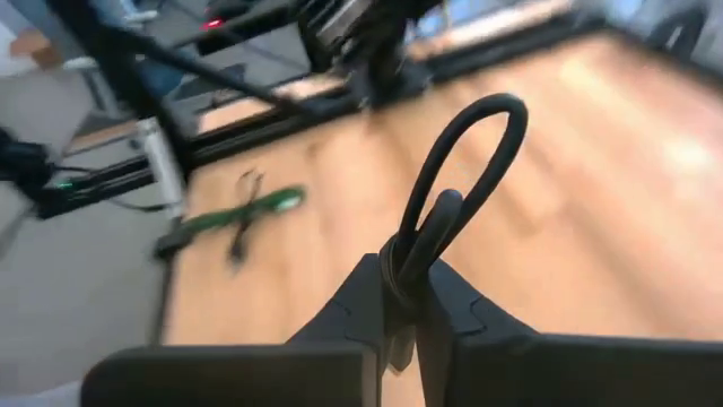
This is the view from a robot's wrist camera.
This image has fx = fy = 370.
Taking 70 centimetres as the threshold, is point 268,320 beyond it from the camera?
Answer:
no
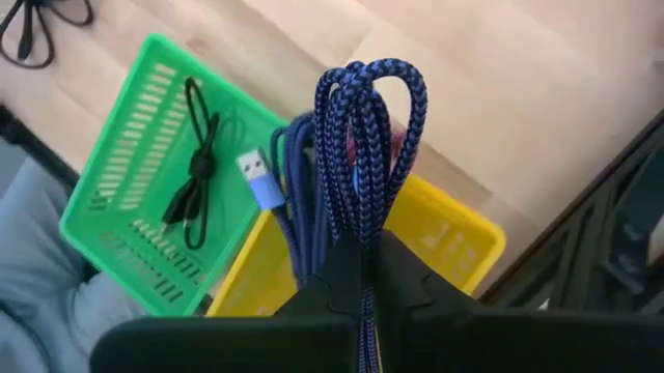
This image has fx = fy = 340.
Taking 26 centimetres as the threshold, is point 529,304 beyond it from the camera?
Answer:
no
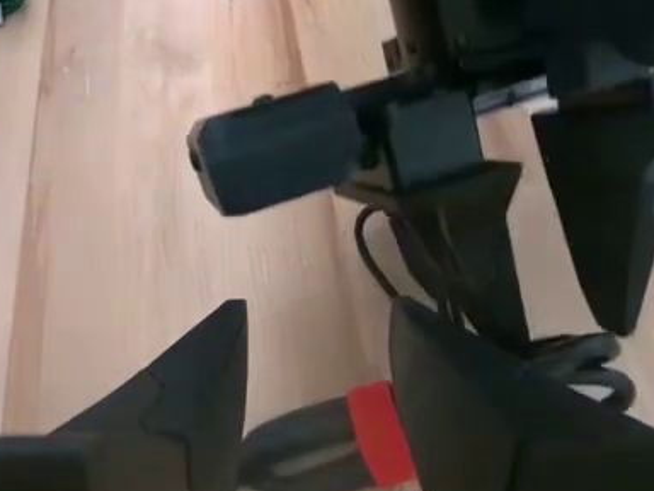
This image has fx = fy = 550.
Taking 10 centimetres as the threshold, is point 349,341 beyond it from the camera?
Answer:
yes
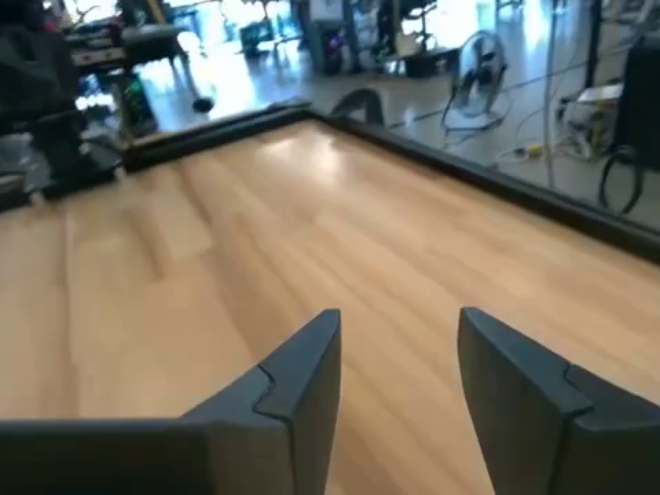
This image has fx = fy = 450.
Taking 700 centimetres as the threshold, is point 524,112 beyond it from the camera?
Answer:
no
